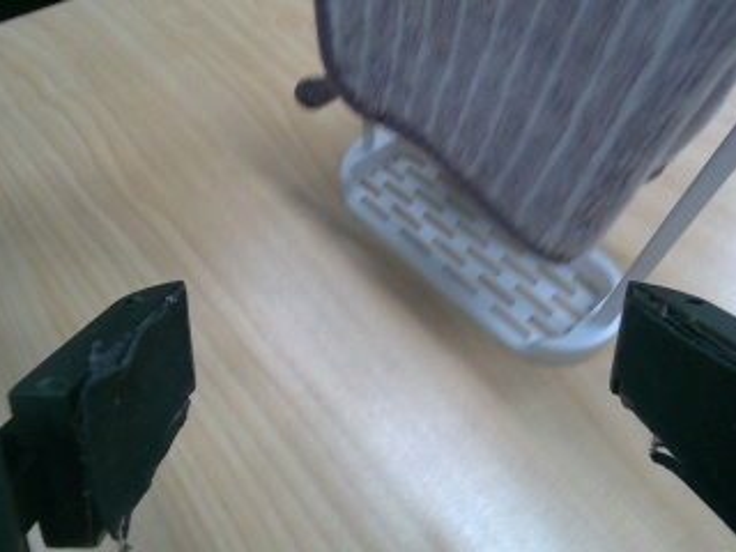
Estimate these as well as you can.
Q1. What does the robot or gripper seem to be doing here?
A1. It seems to be handling a cloth that hangs on a small rack, either putting it on or taking it off.

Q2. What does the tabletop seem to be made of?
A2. Wood or wood-effect laminate

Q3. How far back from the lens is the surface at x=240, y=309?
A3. Looks like 24.5 cm.

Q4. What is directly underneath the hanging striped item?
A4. The pale base of the rack, with slots cut through it, is under the striped cloth.

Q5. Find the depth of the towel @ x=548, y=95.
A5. It's roughly 15.6 cm from the lens.

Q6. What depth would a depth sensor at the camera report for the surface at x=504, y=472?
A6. 20.0 cm from the camera.

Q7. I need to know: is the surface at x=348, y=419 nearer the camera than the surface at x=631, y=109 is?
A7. No.

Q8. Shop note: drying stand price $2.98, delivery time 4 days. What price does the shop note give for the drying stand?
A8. The shop note gives a price of $2.98.

